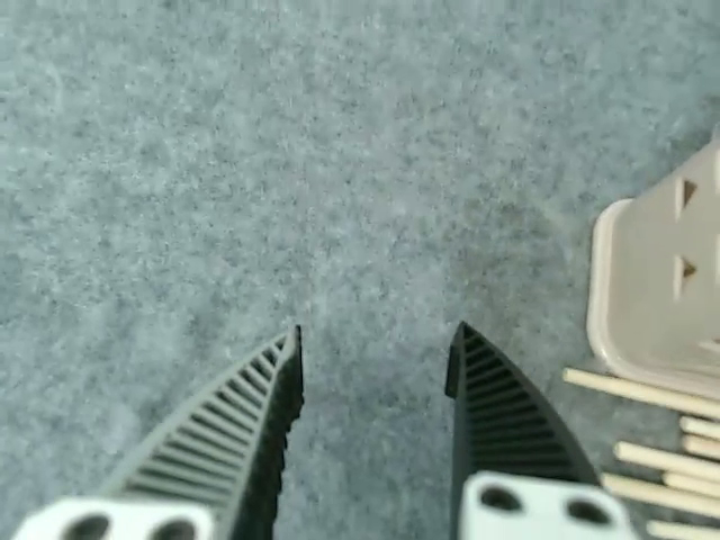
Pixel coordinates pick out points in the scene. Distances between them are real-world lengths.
distance pixel <309, 122> to pixel <68, 29>: 10.1 centimeters
pixel <169, 387> → pixel <710, 171> length: 17.6 centimeters
measured depth of pixel <392, 47>: 21.0 centimeters
pixel <68, 29> z distance from camera: 19.8 centimeters
closer to viewer pixel <169, 387> vs pixel <309, 122>: Pixel <169, 387>
estimated 3D distance, pixel <699, 299> to pixel <392, 47>: 14.6 centimeters
